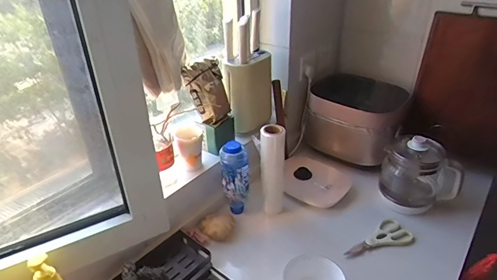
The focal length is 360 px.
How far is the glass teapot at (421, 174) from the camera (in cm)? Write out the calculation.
Endpoints: (379, 175), (464, 174)
Real size ≈ 23.0 cm
Size in pixels = √((464 - 379)² + (175 - 174)²) = 85 px
Distance = focal length × real size / size in pixels = 360 × 23.0 / 85 = 97.4 cm
